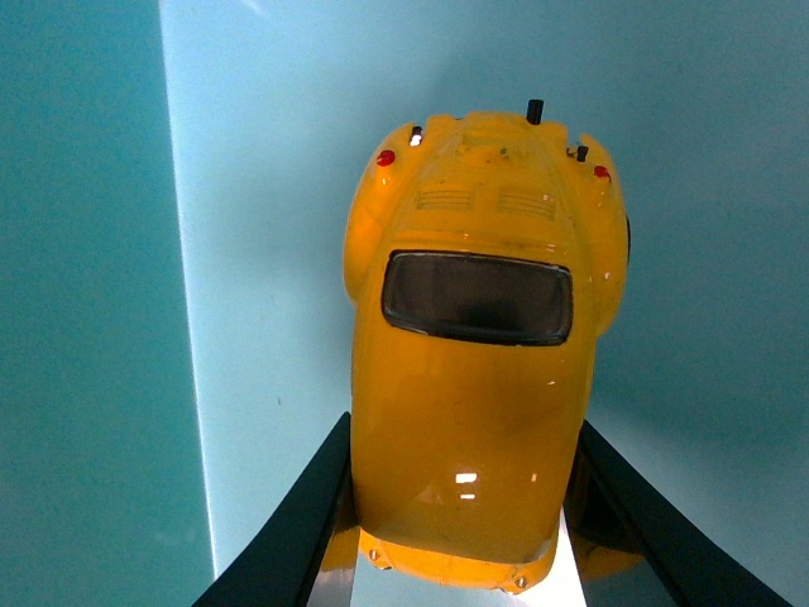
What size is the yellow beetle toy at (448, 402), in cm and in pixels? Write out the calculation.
Real span ≈ 7.8 cm
Edges: (406, 572), (520, 117)
Span in the image = √((520 - 406)² + (572 - 117)²) = 469 px
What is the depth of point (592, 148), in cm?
8.5
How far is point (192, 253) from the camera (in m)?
0.143
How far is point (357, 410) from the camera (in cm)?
7.7
